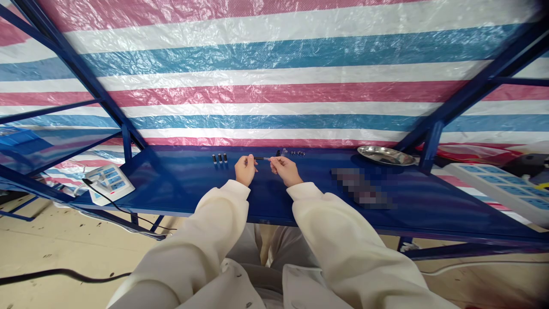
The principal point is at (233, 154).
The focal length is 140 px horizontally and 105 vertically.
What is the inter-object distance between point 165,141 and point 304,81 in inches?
25.63

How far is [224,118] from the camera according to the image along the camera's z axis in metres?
0.553

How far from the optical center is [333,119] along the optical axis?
522 millimetres

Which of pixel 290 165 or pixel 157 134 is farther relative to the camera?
pixel 157 134

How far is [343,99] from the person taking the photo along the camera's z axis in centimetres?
46.4

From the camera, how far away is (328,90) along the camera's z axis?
44.9 centimetres

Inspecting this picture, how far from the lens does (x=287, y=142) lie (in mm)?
599

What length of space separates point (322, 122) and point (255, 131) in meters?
0.260

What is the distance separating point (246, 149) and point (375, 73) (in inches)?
20.01

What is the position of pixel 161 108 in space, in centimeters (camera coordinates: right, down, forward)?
(-29.0, -24.9, 55.0)

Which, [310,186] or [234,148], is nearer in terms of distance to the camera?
[310,186]

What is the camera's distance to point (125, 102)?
0.525m

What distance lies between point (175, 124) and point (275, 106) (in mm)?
428

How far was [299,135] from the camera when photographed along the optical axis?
56.9 cm

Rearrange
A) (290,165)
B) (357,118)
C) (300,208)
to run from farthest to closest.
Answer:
1. (357,118)
2. (290,165)
3. (300,208)

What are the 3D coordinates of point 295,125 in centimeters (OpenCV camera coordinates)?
(25.3, -16.2, 55.4)

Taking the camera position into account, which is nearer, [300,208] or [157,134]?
[300,208]

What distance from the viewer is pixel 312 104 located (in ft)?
1.595

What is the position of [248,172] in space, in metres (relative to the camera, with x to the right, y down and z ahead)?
(0.042, 0.063, 0.369)

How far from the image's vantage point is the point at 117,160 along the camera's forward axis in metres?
0.876

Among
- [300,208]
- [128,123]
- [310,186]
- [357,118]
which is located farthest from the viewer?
[128,123]

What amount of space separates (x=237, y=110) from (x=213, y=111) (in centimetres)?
9.6

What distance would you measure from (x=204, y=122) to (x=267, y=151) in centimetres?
33.2
